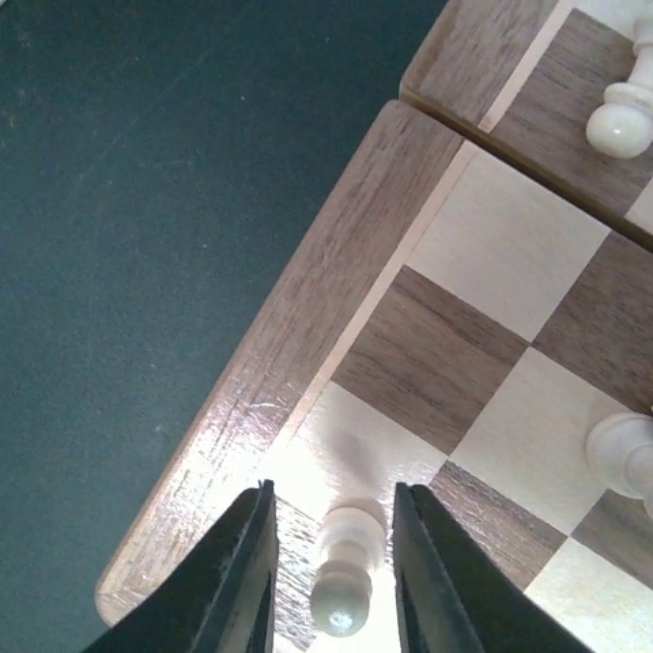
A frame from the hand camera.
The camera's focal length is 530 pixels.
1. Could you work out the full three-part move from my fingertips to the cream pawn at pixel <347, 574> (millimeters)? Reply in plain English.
Approximately 2 mm to the right, 11 mm down and 4 mm back.
